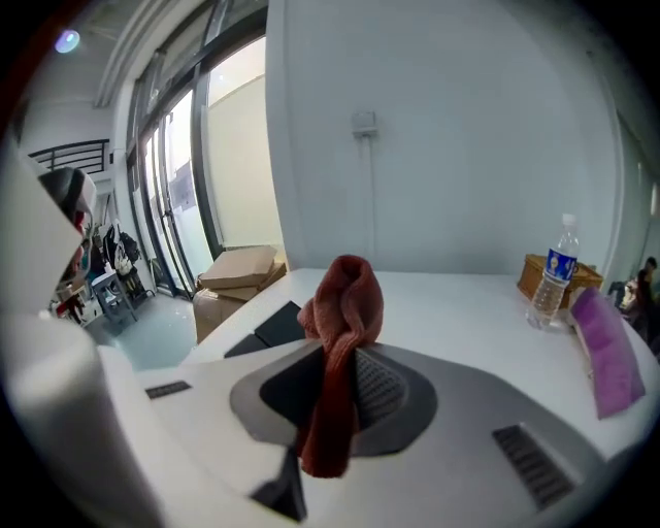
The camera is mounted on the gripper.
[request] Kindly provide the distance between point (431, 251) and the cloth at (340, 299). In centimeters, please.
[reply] About 55.1cm apart.
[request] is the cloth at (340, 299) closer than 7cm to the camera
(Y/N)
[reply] N.
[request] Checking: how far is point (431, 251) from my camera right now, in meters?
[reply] About 0.516m.
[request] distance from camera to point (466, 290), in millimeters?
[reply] About 346mm from the camera.
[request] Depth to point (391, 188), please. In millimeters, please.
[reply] Roughly 474mm from the viewpoint.
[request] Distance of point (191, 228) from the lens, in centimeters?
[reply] I'd estimate 116.1cm.
